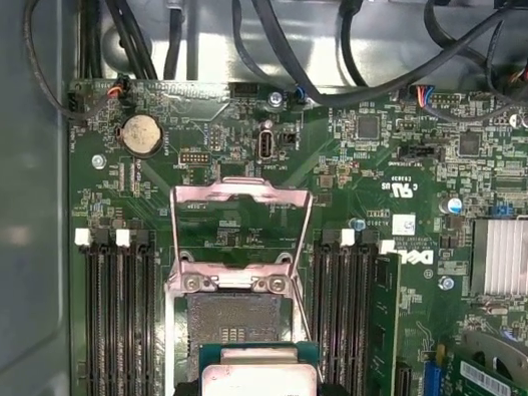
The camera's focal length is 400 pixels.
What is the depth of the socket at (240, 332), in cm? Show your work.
Actual span: about 5.6 cm
Opposite edges: (188, 334), (288, 332)
Span in the image = sqrt((288 - 188)^2 + (334 - 332)^2) = 100 px
Distance from the camera = focal length * actual span / span in the image = 400 * 5.6 / 100 = 22.4 cm
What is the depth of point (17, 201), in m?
0.167
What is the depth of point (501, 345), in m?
0.178
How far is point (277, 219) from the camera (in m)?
0.221
